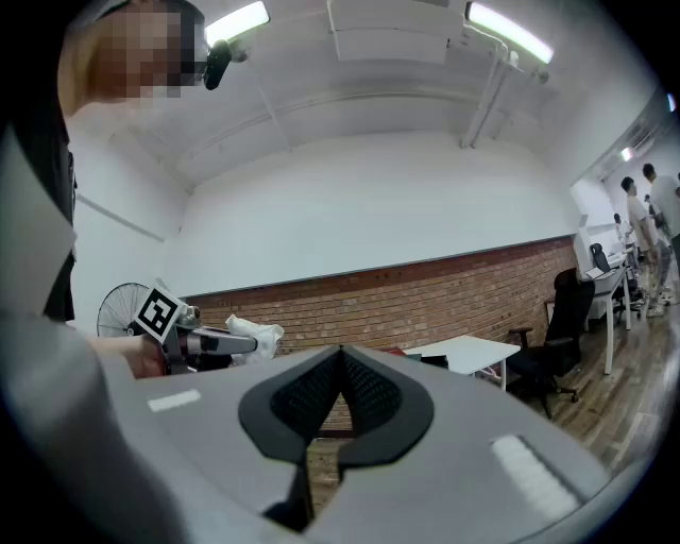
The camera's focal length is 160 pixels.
The spot at pixel (330, 222) is how far from the camera?
1.35 m.

From the camera's point of view, is the spot at pixel (354, 250) more than 0.9 m away?
Yes.

i need the depth for the spot at pixel (316, 296)
1.36 m.

